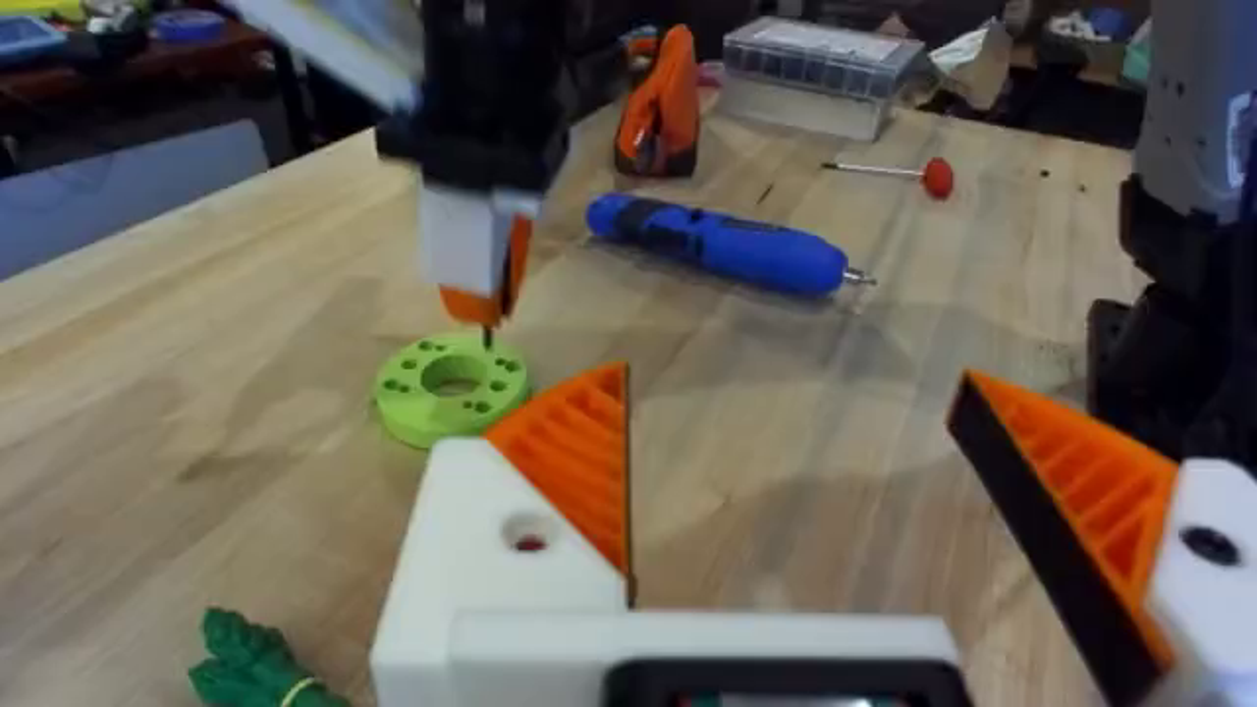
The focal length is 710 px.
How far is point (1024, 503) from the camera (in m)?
0.166
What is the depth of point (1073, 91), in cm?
129.7
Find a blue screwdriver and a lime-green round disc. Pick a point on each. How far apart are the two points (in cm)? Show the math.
Blue screwdriver: pixel (761, 254), depth ≈ 51.7 cm
Lime-green round disc: pixel (452, 385), depth ≈ 43.4 cm
Gap across the image ≈ 22.3 cm
Depth gap = 51.7 - 43.4 = 8.3 cm
Straight-line distance = √(gap across the image² + depth gap²) = √(22.3² + 8.3²) = 23.8 cm
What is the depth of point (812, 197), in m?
0.677
